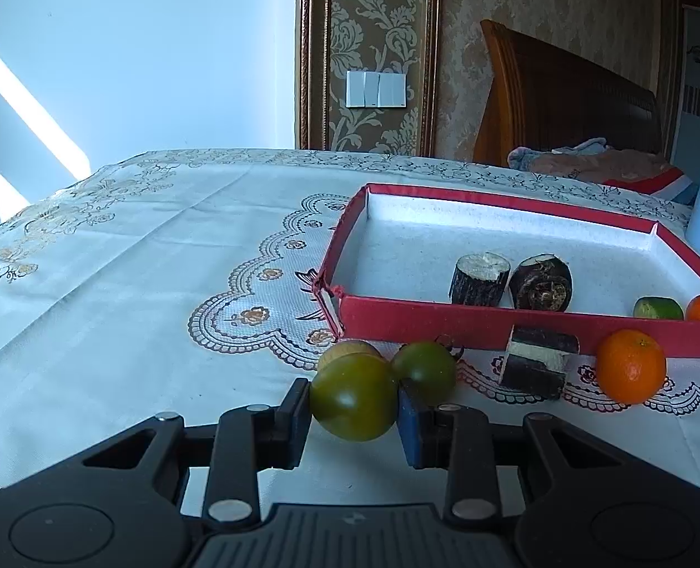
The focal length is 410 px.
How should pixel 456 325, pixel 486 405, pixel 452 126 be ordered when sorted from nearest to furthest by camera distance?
1. pixel 486 405
2. pixel 456 325
3. pixel 452 126

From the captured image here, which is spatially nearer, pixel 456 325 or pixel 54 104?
pixel 456 325

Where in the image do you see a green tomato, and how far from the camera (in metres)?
[355, 397], 0.135 metres

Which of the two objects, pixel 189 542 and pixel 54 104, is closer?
pixel 189 542

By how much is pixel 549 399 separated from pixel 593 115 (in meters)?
1.732

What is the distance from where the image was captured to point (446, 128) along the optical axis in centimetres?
117.3

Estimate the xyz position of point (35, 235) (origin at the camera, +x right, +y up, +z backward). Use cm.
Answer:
(-34.7, 5.5, -35.9)

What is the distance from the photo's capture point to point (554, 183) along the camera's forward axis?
1.904 feet

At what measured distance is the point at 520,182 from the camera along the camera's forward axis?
1.860 ft

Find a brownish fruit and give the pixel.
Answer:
(350, 350)

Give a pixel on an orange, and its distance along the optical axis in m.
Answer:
(631, 366), 0.174 m

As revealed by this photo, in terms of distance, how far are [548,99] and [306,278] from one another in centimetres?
132.8

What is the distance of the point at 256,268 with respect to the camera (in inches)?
11.91

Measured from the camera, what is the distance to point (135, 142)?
769mm

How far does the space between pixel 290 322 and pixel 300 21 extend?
78.0 cm

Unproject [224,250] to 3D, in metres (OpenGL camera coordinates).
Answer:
(-0.102, 0.027, -0.328)

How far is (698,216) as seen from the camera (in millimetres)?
392

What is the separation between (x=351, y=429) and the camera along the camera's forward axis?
136mm

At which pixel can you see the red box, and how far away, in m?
[469,322], 0.209 m

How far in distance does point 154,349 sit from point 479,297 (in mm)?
193

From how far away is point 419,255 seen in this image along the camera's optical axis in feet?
1.066

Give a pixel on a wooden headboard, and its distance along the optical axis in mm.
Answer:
[563,97], 1278 mm
